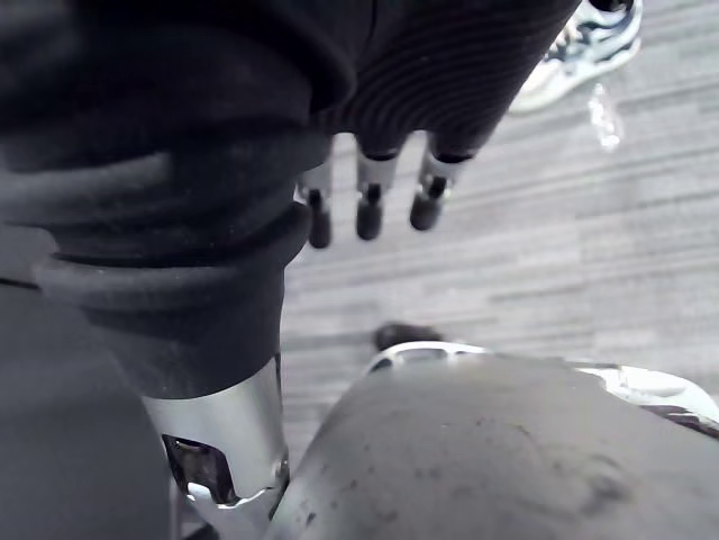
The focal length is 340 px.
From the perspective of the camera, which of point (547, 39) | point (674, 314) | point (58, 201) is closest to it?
point (58, 201)

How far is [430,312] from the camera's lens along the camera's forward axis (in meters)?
0.551

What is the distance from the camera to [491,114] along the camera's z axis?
9.2cm

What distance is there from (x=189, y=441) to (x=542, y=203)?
22.97 inches

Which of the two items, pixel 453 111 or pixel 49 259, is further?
pixel 453 111

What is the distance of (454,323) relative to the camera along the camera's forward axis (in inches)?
21.26

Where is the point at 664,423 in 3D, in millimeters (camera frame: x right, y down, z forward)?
(101, 46, 108)

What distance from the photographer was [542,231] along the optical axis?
1.709 feet

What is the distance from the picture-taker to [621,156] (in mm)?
501

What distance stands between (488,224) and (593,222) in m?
0.146

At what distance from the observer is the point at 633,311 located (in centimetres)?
48.0

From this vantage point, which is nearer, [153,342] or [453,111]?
[153,342]

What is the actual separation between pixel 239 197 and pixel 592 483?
0.097 m

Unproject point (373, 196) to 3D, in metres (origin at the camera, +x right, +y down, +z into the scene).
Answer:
(0.010, -0.040, 0.156)

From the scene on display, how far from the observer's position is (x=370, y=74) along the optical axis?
2.63 inches

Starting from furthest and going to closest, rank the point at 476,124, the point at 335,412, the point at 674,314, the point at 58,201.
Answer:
the point at 674,314 → the point at 335,412 → the point at 476,124 → the point at 58,201

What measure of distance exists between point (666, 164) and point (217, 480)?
2.195ft

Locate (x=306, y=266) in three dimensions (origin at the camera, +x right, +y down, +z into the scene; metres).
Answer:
(-0.085, -0.029, 0.615)

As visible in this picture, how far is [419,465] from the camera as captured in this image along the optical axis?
87 mm

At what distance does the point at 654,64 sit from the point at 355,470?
71.8cm

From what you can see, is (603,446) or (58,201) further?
(603,446)

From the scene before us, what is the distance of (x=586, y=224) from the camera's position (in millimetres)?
505

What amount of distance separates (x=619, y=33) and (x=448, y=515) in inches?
26.92
